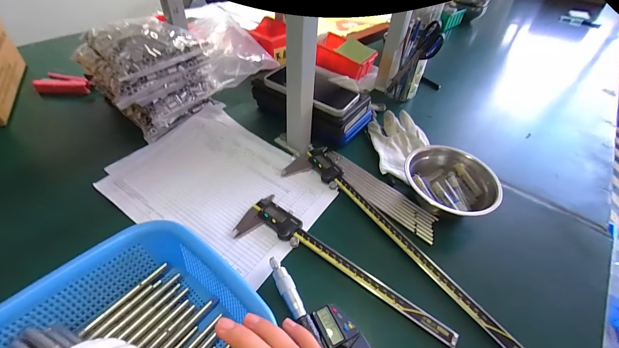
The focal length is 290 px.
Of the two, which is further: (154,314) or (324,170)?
(324,170)

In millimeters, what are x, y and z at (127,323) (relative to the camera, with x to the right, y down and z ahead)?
(-179, 148, 283)

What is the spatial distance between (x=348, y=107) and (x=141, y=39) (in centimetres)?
33.9

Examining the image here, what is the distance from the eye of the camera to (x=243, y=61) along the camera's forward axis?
0.589 metres

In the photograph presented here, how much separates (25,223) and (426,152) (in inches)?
25.89

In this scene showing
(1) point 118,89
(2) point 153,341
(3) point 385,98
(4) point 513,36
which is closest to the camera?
(2) point 153,341

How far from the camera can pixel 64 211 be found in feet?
1.704

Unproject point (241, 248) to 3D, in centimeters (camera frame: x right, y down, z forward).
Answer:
(-8.6, 9.4, 36.3)

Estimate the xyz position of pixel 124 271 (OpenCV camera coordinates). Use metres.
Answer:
(-0.197, 0.104, 0.306)

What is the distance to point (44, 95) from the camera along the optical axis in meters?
0.576

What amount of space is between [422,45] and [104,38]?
1.770 ft

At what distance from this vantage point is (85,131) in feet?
1.876

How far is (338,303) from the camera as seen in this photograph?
1.104ft

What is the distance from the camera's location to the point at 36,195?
0.503 metres

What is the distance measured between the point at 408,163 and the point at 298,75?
19.8 cm

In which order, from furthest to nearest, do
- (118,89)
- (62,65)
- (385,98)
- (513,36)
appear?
(513,36) → (62,65) → (385,98) → (118,89)

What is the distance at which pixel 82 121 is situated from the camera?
22.61 inches

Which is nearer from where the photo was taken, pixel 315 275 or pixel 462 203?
pixel 315 275

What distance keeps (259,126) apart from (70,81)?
0.383 metres

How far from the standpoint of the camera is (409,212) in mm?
409

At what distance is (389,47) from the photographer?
58.9cm

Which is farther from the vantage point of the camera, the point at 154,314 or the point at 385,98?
the point at 385,98

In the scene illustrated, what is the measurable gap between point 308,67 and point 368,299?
302 mm
